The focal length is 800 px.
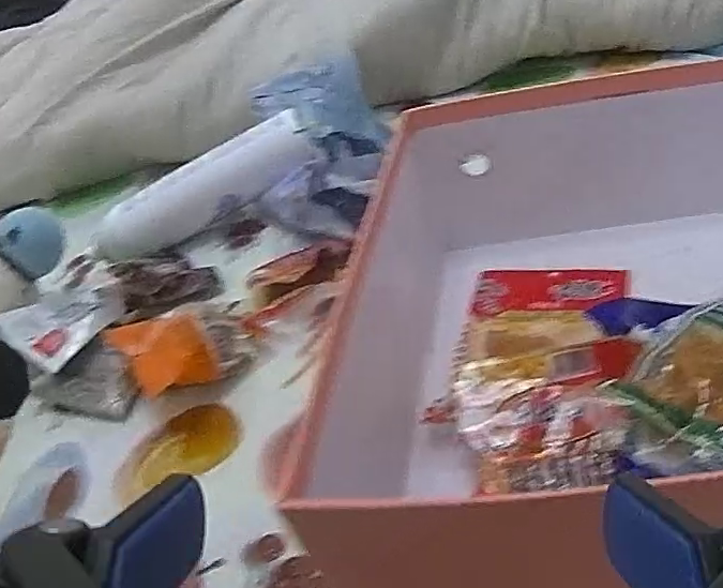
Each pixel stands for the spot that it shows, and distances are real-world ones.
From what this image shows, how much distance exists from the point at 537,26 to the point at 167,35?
1.410ft

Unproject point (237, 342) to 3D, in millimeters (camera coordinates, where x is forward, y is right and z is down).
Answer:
(556, -88, 34)

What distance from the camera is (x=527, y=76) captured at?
0.806 m

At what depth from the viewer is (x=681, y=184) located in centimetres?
52.3

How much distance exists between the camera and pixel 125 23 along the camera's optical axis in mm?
902

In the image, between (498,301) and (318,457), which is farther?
(498,301)

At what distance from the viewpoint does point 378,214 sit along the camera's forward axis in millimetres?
440

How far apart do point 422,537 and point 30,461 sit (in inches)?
15.11

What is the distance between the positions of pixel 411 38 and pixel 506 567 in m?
0.639

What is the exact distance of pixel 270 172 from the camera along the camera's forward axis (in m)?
0.686

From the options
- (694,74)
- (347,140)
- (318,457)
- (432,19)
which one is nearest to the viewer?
(318,457)

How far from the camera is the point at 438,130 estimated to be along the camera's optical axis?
537mm

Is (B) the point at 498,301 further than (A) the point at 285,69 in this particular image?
No

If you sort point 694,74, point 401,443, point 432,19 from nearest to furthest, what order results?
point 401,443 → point 694,74 → point 432,19

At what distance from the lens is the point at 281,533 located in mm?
421

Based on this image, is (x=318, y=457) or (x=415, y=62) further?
(x=415, y=62)

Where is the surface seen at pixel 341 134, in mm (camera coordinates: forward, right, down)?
(683, -18, -139)

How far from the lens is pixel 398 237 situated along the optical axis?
47.2cm

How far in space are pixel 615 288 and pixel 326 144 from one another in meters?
0.298

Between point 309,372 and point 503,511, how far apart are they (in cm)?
29.8

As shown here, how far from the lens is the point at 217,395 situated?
539mm

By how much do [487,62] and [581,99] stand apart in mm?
321

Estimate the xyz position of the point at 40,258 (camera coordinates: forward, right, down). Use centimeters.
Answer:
(65.0, -27.9, -3.1)
